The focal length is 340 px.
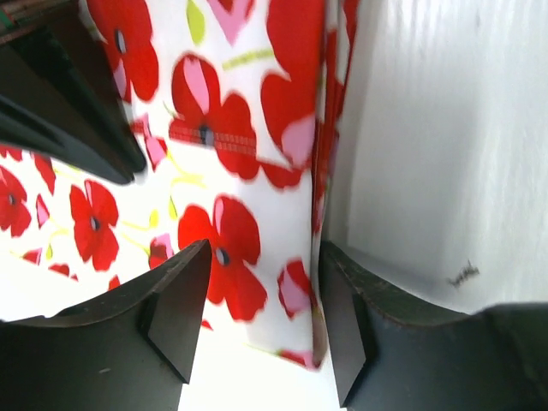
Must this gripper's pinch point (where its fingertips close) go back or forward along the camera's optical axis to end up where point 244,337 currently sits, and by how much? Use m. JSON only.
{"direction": "forward", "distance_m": 0.034}

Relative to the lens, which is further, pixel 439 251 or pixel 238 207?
pixel 238 207

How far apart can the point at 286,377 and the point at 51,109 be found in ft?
0.589

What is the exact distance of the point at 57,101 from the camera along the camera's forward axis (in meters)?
0.154

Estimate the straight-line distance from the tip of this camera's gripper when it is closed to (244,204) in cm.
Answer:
2.1

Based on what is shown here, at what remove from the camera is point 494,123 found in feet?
0.318

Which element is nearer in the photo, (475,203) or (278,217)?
(475,203)

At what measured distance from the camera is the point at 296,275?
14.3cm

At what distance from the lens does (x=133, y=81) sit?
6.48 inches

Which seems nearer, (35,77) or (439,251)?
(439,251)

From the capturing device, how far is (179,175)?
17.1 centimetres

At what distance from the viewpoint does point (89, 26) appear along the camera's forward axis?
166 millimetres

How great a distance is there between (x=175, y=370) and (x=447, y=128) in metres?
0.110

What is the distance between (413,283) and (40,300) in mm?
378

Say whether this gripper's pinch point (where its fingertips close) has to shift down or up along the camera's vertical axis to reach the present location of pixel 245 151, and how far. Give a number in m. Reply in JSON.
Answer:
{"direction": "up", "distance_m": 0.041}

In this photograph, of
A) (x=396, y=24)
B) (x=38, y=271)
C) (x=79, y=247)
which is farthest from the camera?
(x=38, y=271)

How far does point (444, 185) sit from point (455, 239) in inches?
0.76

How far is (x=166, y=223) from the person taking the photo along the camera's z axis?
0.191m

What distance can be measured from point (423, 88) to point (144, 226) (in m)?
0.170

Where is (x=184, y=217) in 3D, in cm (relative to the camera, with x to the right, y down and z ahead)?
(-4.9, 0.4, 18.0)

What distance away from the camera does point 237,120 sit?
137 millimetres

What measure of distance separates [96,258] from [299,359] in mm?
179

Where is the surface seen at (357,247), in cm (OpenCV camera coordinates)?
(3.2, 1.5, 13.4)

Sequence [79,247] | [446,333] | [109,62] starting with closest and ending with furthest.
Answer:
1. [446,333]
2. [109,62]
3. [79,247]

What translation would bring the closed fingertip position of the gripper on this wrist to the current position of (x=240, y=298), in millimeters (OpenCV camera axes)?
(-13, 30, 25)

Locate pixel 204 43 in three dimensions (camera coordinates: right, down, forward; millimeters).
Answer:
(-29, -67, 133)

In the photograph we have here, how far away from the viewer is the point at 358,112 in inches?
4.56
